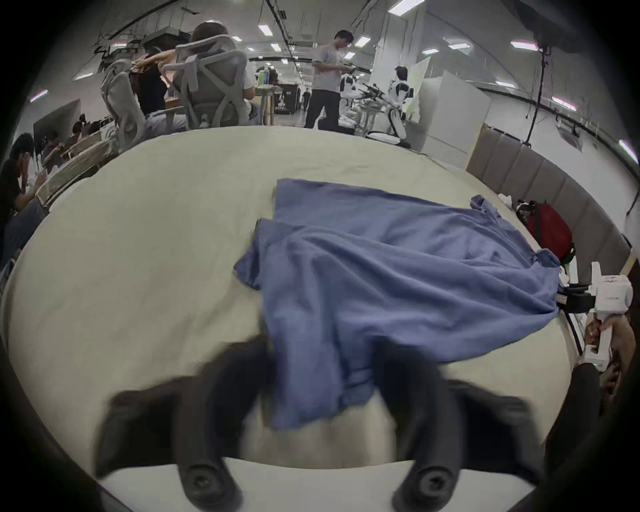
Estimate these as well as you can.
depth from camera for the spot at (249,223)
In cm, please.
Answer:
19.8 centimetres.
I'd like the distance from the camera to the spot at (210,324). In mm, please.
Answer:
115 millimetres.
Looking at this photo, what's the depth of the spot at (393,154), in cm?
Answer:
64.4 centimetres.
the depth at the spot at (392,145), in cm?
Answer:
83.1 centimetres.
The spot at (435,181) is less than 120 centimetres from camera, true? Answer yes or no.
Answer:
Yes.
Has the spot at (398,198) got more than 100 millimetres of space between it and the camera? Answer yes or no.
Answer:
Yes.
